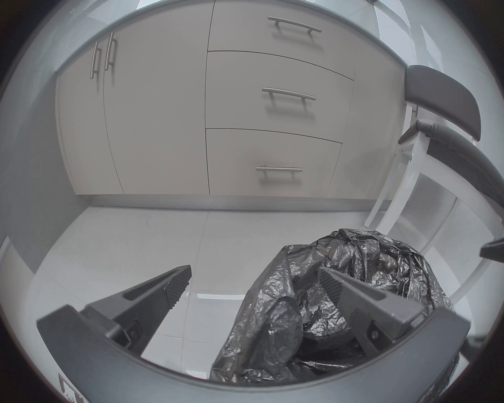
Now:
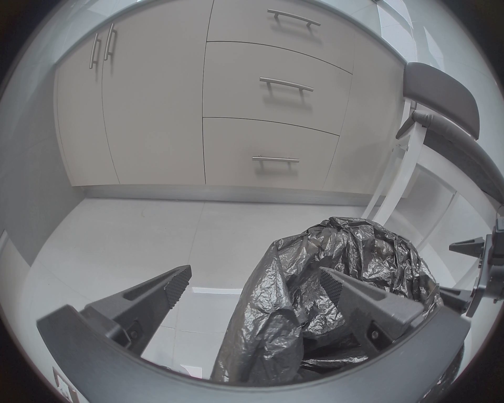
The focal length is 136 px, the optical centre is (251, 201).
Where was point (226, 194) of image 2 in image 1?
[230, 203]
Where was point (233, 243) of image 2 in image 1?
[238, 252]
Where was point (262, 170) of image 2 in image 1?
[265, 180]
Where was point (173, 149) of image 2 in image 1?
[177, 160]
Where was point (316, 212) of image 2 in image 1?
[320, 219]
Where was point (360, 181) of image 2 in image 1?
[363, 187]
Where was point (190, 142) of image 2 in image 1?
[194, 153]
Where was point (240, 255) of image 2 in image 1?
[245, 265]
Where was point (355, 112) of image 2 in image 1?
[358, 118]
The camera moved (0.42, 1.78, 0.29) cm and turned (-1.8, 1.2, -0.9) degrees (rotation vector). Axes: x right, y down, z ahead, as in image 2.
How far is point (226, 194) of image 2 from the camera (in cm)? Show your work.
In image 1: (230, 203)
Lens distortion: small
Without the rotation = (230, 203) rotated by (1.8, -1.2, 0.9) degrees = (227, 198)
Disparity in y = 198 - 194 = 4 px, too small to triangulate
Depth: about 55.4 cm
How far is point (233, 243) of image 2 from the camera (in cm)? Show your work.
In image 1: (238, 252)
Lens distortion: small
Without the rotation = (238, 252) rotated by (1.8, -1.2, 0.9) degrees = (235, 247)
Disparity in y = 247 - 243 = 4 px, too small to triangulate
Depth: about 40.6 cm
